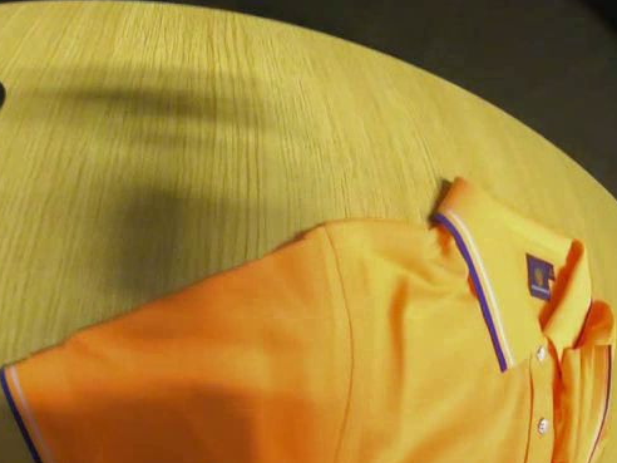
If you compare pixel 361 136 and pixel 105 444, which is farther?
pixel 361 136

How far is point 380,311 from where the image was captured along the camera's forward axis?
0.619 ft

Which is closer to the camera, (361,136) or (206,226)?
(206,226)

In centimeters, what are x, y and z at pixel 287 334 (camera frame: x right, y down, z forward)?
(-0.8, 4.8, 16.3)

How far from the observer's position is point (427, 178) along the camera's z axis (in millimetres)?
252

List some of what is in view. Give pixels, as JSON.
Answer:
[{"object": "small collar label", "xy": [541, 276]}]

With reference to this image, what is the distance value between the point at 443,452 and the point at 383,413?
0.050m

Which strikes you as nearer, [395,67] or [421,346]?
[421,346]

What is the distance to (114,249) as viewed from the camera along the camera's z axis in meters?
0.153

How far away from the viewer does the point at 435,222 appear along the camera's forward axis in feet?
0.770

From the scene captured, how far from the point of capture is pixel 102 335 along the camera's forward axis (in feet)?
0.431

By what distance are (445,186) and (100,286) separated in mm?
221

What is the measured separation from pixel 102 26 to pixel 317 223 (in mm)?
208

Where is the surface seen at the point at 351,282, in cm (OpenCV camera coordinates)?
(2.1, 2.6, 18.7)

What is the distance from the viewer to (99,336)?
131mm

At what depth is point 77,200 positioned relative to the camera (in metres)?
0.157

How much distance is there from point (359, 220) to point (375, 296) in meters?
0.043

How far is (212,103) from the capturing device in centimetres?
21.4
